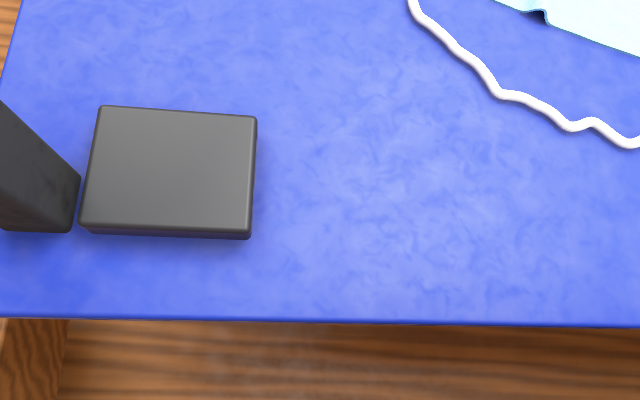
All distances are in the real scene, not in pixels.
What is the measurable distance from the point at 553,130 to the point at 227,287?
54.3 centimetres

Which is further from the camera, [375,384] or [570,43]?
[375,384]

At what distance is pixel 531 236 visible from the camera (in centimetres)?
62.4

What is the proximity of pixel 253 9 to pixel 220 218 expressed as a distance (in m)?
0.352

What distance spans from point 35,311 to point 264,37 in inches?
18.71

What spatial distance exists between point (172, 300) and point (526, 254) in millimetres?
477

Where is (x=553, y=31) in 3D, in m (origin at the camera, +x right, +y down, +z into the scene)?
(0.397, -0.286, 0.747)

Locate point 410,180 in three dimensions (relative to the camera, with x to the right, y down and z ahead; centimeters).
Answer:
(12.9, -2.8, 62.5)

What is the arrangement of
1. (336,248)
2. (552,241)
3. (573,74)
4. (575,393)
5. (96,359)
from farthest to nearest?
1. (575,393)
2. (96,359)
3. (573,74)
4. (552,241)
5. (336,248)

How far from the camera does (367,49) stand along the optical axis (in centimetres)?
68.5

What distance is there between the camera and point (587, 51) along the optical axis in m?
0.743

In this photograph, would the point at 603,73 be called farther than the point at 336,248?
Yes

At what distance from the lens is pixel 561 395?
1331 mm

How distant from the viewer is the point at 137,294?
53.0 cm

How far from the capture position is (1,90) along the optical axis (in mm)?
586

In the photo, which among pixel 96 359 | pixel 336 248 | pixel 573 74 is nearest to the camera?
pixel 336 248

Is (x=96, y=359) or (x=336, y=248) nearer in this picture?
(x=336, y=248)

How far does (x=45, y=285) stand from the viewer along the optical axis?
52.0 centimetres

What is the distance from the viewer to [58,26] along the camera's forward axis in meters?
0.626

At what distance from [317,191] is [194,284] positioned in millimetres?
200

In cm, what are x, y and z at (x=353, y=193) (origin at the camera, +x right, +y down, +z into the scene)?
(4.6, -0.9, 60.8)

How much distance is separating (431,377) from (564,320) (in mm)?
792

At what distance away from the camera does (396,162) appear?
63.1 centimetres
